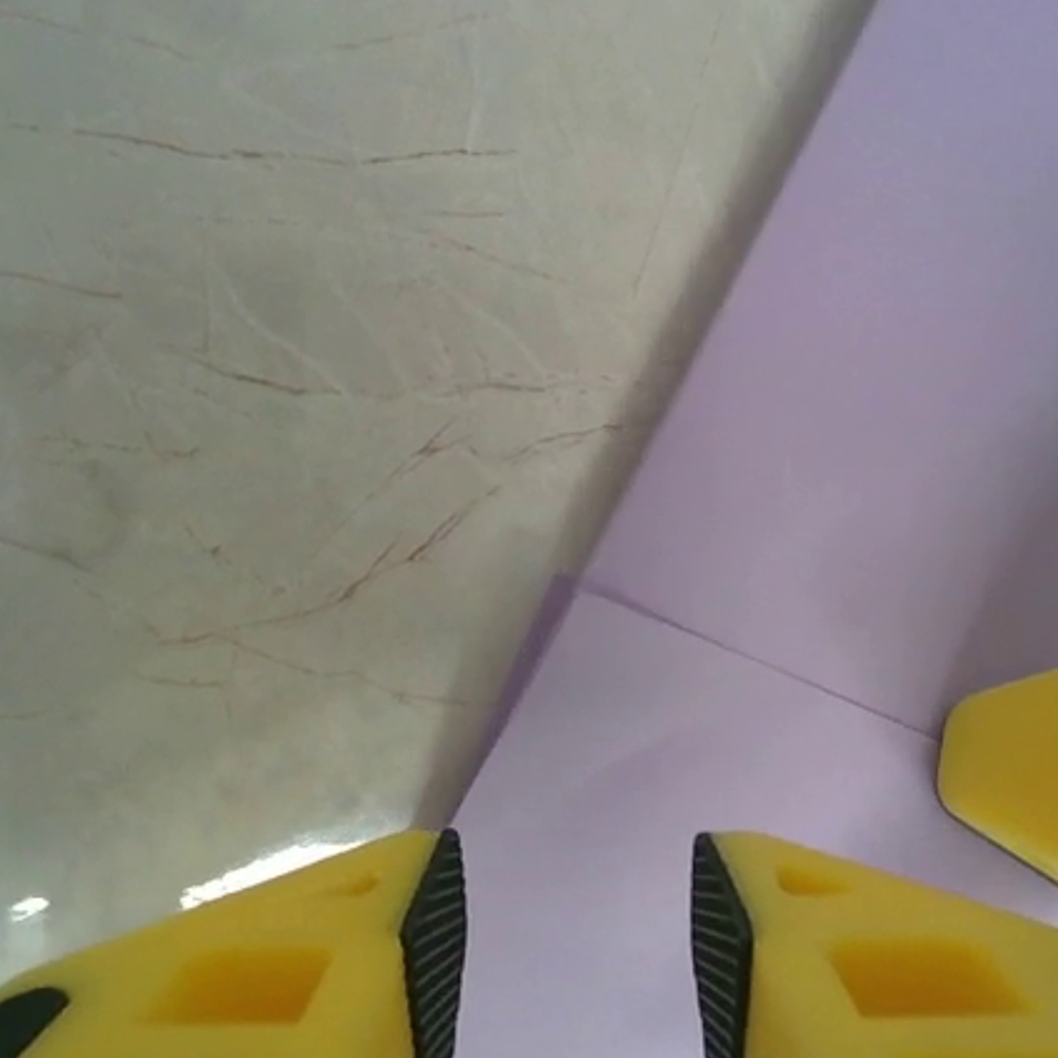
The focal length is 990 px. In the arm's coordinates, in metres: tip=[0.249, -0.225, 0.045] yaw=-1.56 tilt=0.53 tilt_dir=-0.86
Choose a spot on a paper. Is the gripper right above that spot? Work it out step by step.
Paper: at (1034, 411)
Spot straight below the gripper: (475, 774)
Gap right in the picture ≈ 0.086 m
Gap up in the picture ≈ 0.043 m
Picture right, in the arm's axes = (cos(yaw), sin(yaw)) = (cos(-1.56), sin(-1.56)) = (0.011, -1.000)
Picture up, in the arm's axes = (-sin(yaw), cos(yaw)) = (1.000, 0.011)
Move = gap right × picture right + gap up × picture up = 0.086 × (0.011, -1.000) + 0.043 × (1.000, 0.011) = (0.044, -0.086) m
Goal = tip + move = (0.249, -0.225) + (0.044, -0.086) = (0.293, -0.311) m
Distance to move = √(0.044² + (-0.086)²) = 0.097 m
Lined up (within 0.02 m)? 0.097 ≥ 0.02, so no
